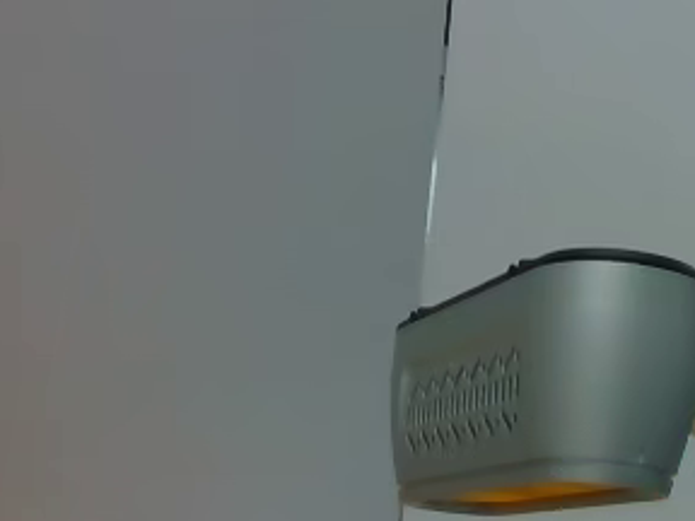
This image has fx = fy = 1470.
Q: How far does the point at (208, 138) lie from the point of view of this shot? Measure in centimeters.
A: Looks like 73.4 cm.
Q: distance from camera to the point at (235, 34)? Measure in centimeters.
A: Roughly 75.1 cm from the viewpoint.
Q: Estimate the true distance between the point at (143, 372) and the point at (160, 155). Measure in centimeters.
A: I'd say 10.2 cm.
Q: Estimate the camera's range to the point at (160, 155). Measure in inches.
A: It's 27.6 in away.
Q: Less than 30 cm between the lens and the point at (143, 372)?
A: Nope.
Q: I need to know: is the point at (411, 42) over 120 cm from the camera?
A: Nope.
